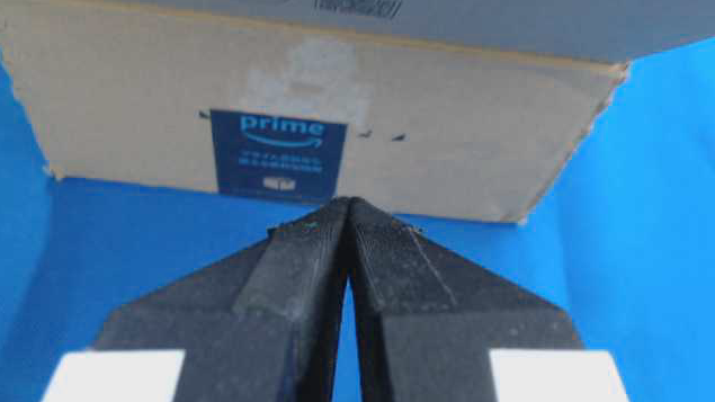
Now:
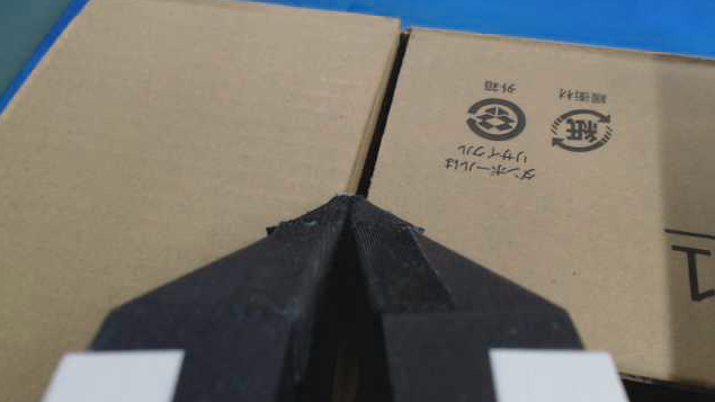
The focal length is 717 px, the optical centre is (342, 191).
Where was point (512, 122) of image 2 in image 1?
out of view
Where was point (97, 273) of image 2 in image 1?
out of view
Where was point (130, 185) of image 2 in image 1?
out of view
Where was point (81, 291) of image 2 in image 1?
out of view
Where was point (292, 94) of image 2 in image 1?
out of view
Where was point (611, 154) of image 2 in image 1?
out of view
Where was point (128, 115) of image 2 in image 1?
out of view
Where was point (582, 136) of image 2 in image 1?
out of view
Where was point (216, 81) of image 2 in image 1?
out of view
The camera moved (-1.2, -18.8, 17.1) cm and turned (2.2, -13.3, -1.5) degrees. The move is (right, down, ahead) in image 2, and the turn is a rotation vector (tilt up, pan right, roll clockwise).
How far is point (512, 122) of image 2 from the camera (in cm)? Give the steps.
Same point in image 1: out of view, so can't triangulate
Estimated depth ≈ 17.8 cm
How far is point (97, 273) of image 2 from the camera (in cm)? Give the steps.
Same point in image 1: out of view, so can't triangulate
Estimated depth ≈ 15.8 cm
